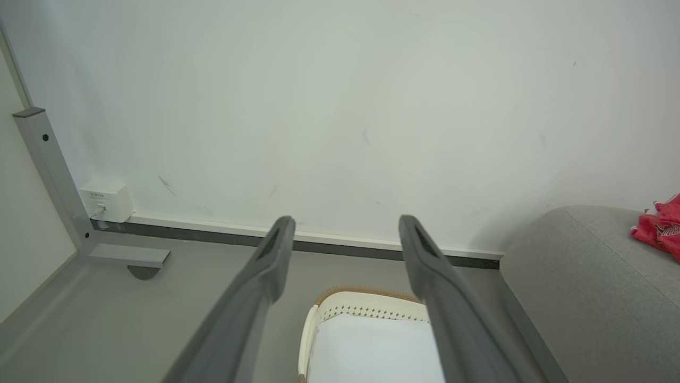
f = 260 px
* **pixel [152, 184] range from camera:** 0.654 m
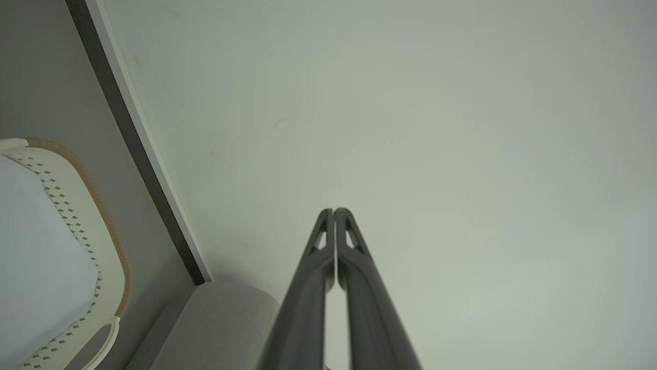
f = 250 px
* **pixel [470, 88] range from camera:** 0.493 m
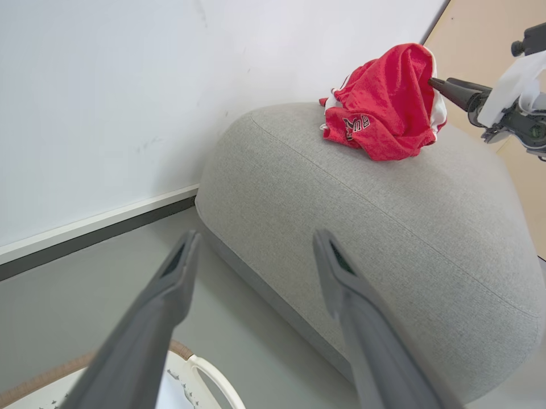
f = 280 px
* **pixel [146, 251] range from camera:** 0.572 m
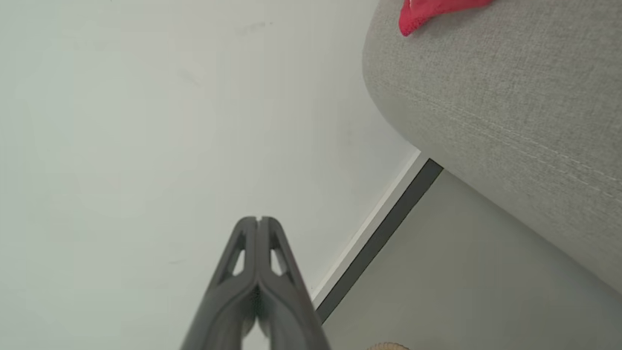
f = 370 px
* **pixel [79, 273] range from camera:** 0.600 m
